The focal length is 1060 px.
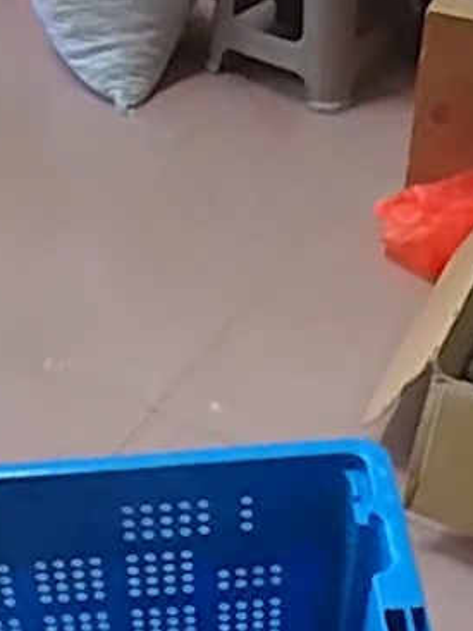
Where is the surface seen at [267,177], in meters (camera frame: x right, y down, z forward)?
(0.059, -0.264, 2.021)

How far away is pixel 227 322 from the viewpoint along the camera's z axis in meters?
2.061

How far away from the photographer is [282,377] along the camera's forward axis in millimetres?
2093

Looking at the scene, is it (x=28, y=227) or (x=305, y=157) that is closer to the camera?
(x=28, y=227)

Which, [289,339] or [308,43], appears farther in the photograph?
[289,339]

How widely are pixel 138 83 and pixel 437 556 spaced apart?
103.6 cm

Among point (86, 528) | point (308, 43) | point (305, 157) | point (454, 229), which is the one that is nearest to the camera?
point (86, 528)

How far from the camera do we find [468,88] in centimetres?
153.5

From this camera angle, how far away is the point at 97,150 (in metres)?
1.862

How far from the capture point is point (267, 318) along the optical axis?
6.849 ft

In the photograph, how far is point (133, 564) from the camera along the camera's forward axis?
2.946 ft

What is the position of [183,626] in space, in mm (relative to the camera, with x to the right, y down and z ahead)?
(-46, 269, 948)

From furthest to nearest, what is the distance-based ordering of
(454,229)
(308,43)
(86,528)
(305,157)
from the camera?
(305,157) → (308,43) → (454,229) → (86,528)

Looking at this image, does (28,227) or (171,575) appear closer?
(171,575)

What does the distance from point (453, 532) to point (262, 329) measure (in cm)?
99.4

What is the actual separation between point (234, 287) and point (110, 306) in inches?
9.63

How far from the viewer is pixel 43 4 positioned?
1837 millimetres

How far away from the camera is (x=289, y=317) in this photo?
2.096 m

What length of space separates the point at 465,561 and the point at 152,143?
1031 mm

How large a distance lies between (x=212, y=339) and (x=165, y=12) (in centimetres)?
62.4

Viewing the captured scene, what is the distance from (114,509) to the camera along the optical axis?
2.789ft

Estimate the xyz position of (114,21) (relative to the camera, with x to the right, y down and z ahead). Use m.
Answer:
(-0.212, -0.509, 1.810)

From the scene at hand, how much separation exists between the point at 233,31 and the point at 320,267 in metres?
0.489
